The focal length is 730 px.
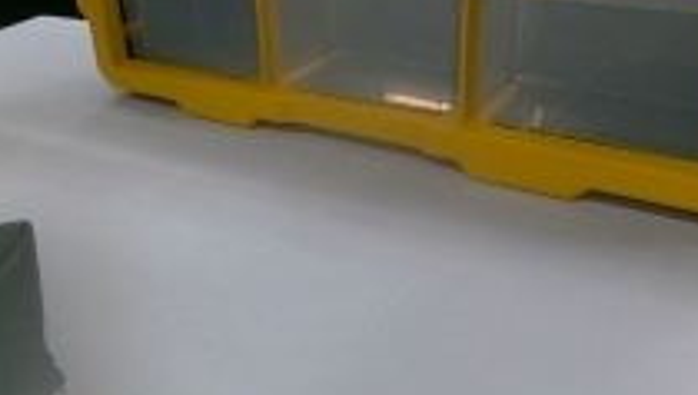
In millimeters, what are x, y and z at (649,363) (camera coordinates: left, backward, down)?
(-99, -242, 55)

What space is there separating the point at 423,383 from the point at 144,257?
137 mm

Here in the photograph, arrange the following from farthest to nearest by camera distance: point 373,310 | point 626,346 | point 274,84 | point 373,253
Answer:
point 274,84 → point 373,253 → point 373,310 → point 626,346

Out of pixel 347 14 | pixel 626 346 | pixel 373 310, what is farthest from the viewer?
pixel 347 14

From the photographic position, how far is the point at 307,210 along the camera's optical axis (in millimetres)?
339

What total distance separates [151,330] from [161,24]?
0.248 meters

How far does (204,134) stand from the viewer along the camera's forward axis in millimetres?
423

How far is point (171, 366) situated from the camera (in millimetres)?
246

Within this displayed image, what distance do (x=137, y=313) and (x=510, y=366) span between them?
0.452ft

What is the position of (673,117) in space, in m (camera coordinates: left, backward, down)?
(-0.140, -0.318, -0.035)

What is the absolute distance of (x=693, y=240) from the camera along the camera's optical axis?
0.307 m

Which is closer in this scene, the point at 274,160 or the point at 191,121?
the point at 274,160

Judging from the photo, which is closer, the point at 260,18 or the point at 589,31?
the point at 589,31

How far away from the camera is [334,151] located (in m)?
0.395

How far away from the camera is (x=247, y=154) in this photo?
0.396 metres

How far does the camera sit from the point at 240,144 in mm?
408

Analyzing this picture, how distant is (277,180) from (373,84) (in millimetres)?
75

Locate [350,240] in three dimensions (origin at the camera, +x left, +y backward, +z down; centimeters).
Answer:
(0.0, -31.5, 1.9)

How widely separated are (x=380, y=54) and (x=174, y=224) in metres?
0.139

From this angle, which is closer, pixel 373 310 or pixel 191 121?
pixel 373 310

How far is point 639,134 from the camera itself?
0.328m

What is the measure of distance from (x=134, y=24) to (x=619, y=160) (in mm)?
307

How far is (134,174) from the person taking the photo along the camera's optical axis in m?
0.379
